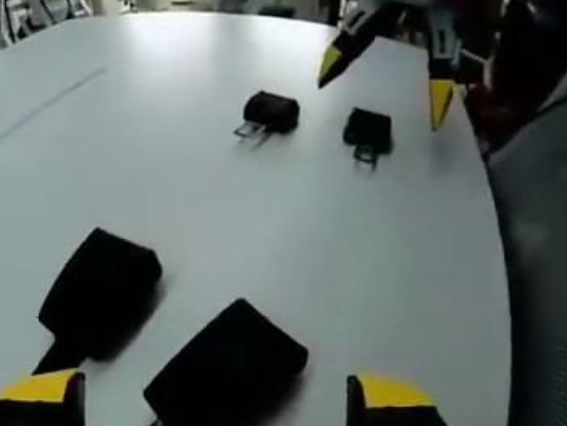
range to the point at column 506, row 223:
11.6 in
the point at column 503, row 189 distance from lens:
12.8 in
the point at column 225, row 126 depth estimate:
13.7 in
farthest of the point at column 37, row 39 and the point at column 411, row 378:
the point at column 37, row 39
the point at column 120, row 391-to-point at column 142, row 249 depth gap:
1.5 in
